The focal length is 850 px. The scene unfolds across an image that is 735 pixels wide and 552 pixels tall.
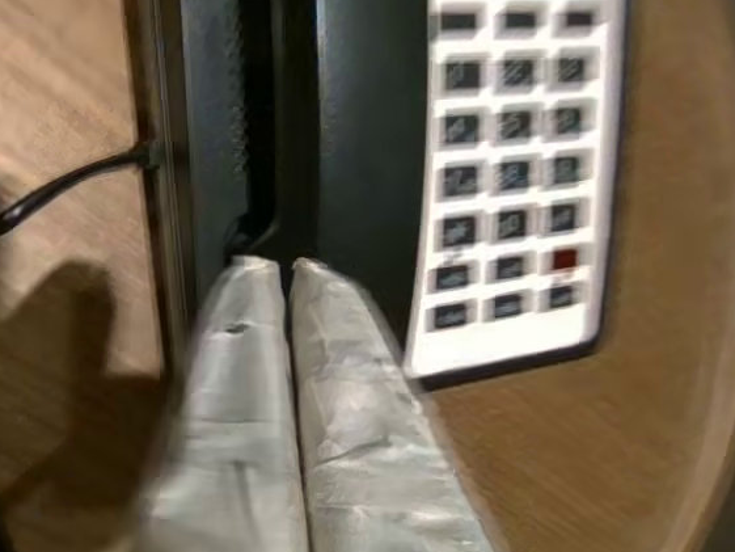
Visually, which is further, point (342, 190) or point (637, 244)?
point (637, 244)

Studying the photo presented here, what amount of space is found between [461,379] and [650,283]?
13.9 cm

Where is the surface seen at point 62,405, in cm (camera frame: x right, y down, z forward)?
(-9.5, 4.1, 25.6)

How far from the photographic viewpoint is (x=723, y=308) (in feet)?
1.311

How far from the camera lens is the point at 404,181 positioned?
214 millimetres

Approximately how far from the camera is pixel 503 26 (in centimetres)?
26.3

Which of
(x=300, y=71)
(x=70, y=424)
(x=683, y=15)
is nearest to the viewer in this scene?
(x=300, y=71)

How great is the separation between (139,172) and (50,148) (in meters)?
0.028

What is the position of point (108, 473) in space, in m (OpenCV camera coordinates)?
(-0.084, 0.065, 0.266)

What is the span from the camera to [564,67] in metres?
0.277

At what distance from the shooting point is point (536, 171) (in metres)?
0.281

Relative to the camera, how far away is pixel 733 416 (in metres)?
0.392

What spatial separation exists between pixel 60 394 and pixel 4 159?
0.074m

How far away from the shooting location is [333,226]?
0.674 feet

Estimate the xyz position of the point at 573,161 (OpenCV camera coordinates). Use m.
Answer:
(0.063, -0.035, 0.287)

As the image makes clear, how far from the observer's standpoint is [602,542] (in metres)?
0.383

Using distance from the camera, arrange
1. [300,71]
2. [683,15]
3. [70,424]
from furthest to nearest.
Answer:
1. [683,15]
2. [70,424]
3. [300,71]

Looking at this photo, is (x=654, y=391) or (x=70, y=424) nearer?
(x=70, y=424)

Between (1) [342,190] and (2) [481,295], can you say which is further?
(2) [481,295]

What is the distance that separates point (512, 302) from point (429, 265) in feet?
0.120

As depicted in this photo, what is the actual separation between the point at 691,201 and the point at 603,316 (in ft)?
0.357

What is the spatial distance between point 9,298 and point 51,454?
51 mm

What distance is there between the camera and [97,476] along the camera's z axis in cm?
26.4
